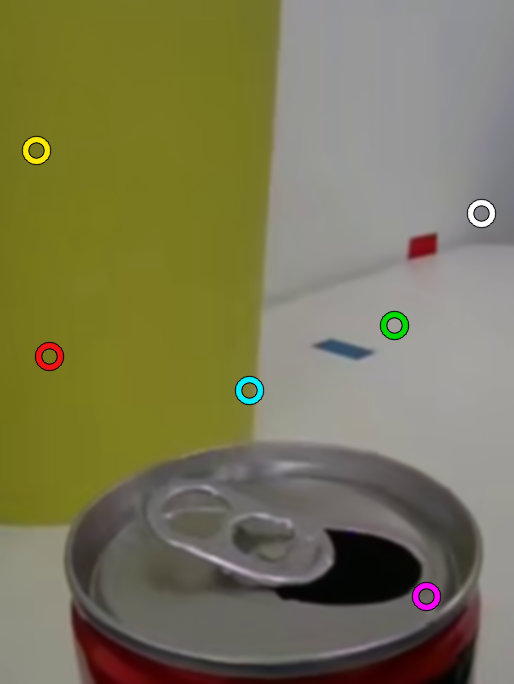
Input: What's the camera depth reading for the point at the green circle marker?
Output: Around 54.2 cm.
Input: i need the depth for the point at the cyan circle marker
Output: About 35.5 cm.
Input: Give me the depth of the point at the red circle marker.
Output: The point at the red circle marker sits about 28.7 cm away.
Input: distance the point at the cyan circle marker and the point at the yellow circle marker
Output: approx 13.9 cm
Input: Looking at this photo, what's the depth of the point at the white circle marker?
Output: Approximately 77.6 cm.
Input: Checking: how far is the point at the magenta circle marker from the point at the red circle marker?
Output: Approximately 21.6 cm.
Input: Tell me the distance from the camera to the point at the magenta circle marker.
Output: Estimated at 9.3 cm.
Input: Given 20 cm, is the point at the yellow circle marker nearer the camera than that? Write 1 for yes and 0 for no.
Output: 0
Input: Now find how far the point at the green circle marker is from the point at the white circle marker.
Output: Roughly 28.3 cm.
